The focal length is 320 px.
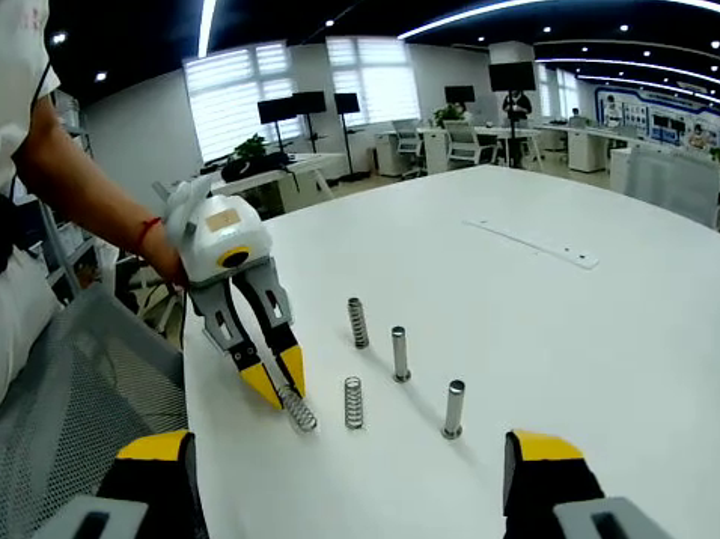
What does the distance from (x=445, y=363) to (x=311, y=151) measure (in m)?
4.84

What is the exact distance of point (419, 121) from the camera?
480.3cm

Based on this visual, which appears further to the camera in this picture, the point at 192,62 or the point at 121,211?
the point at 192,62

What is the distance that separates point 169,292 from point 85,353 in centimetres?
213.6

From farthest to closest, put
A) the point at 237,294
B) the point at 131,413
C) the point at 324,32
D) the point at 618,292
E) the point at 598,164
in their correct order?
the point at 598,164
the point at 324,32
the point at 237,294
the point at 618,292
the point at 131,413

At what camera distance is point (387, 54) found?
462.0 centimetres

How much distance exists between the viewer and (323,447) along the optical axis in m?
0.23

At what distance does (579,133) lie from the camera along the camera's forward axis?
4055 mm

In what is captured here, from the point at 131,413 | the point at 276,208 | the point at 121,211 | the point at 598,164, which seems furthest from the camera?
the point at 598,164

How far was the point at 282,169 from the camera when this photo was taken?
2.21 meters

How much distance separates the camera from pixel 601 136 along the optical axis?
3.70m

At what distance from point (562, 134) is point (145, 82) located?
7576 millimetres

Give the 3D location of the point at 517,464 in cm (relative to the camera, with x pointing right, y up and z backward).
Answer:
(5.1, -6.1, -7.8)

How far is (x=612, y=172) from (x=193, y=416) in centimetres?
299.8

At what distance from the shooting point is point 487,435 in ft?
0.72

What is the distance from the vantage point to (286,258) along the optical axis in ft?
2.04

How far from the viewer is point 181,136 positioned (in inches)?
145.41

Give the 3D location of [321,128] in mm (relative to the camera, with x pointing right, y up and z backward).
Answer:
(-588, 2222, -4624)

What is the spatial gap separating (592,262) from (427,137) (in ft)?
12.73

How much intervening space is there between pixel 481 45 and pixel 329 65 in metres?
3.28

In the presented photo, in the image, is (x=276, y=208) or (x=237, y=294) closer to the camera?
(x=237, y=294)

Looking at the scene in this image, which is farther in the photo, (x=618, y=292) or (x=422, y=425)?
(x=618, y=292)

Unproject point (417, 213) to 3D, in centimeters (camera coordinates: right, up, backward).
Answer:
(14.0, 13.7, -75.2)
